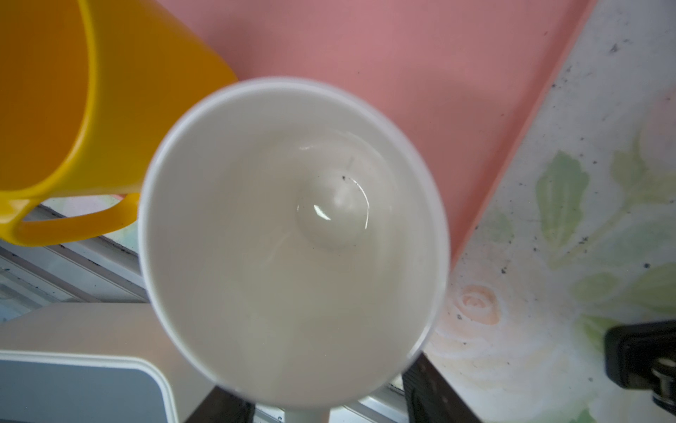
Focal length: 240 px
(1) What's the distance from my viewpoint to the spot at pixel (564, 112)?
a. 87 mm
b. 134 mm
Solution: b
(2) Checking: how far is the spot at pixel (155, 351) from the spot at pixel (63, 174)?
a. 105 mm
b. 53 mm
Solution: a
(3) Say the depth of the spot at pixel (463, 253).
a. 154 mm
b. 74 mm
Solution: a
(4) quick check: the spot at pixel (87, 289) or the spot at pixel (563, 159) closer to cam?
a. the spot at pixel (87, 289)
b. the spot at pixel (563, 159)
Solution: b
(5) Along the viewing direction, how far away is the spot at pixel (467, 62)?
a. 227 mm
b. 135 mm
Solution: b
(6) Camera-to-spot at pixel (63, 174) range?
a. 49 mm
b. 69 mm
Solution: b
